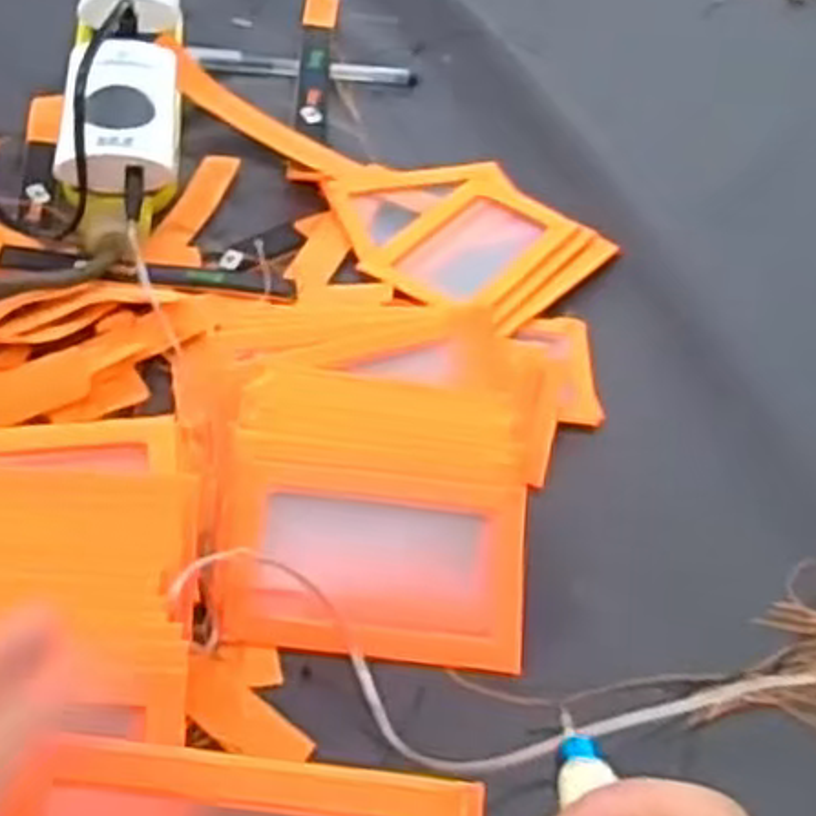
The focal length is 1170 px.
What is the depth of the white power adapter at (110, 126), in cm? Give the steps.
Edge pixels: (115, 37), (115, 195)
Real size ~ 7.7 cm
Size in pixels = 195 - 37 = 158 px
Depth = focal length * real size / size in pixels = 1170 * 7.7 / 158 = 57.0 cm
